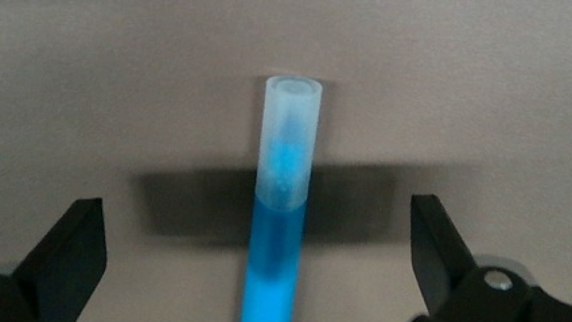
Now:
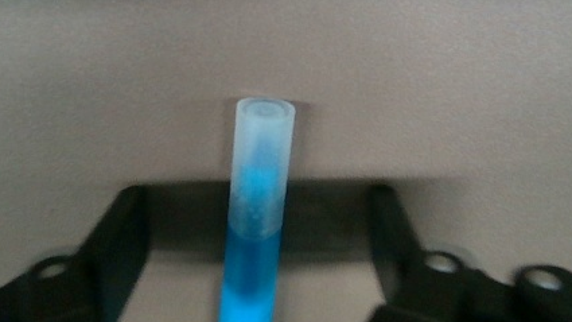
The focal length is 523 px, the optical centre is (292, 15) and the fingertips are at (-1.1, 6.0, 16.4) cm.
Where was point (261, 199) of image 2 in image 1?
[289, 173]
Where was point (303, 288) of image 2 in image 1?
[323, 271]
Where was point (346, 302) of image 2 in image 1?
[365, 284]
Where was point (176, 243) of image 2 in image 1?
[196, 227]
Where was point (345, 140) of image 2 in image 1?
[368, 118]
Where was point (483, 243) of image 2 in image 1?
[499, 219]
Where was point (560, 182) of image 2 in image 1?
out of view
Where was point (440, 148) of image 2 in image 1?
[459, 126]
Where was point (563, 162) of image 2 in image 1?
out of view
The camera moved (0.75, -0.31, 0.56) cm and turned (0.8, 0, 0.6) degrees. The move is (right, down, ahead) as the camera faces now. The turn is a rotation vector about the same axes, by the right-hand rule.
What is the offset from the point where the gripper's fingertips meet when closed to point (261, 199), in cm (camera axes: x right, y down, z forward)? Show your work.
Same point in image 1: (289, 173)
Lens distortion: small
Without the rotation = (289, 173) rotated by (-0.8, 0, -0.6) degrees = (291, 181)
Disparity in x = 291 - 261 = 30 px
Pixels from centre = 291 - 292 = -1 px
Depth = (focal length * move right - pixels from centre * move ahead) / disparity = (523 * 0.75 - (-1) * 0.56) / 30 = (392.25 - (-0.56)) / 30 = 392.81 / 30 = 13.1 cm
Right of the camera = (x - centre x) * depth / focal length = (261 - 292) * 13.1 / 523 = -0.8 cm
Down from the camera = (y - centre y) * depth / focal length = (199 - 15) * 13.1 / 523 = 4.6 cm
From the fingertips = (right, down, depth) - fingertips = (-0.8, 4.6, 13.1) - (-1.1, 6.0, 16.4) = (0.3, -1.4, -3.3) cm
Between the fingers? maybe
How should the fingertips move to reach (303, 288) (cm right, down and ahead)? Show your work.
Same point in image 1: (323, 271)
Lens distortion: small
Without the rotation = (323, 271) rotated by (-0.8, 0, -0.6) degrees = (326, 280)
Disparity in x = 326 - 303 = 23 px
Pixels from centre = 326 - 292 = 34 px
Depth = (focal length * move right - pixels from centre * move ahead) / disparity = (523 * 0.75 - 34 * 0.56) / 23 = (392.25 - 19.04) / 23 = 373.21 / 23 = 16.2 cm
Right of the camera = (x - centre x) * depth / focal length = (303 - 292) * 16.2 / 523 = 0.3 cm
Down from the camera = (y - centre y) * depth / focal length = (288 - 15) * 16.2 / 523 = 8.5 cm
From the fingertips = (right, down, depth) - fingertips = (0.3, 8.5, 16.2) - (-1.1, 6.0, 16.4) = (1.4, 2.5, -0.2) cm
Between the fingers? no
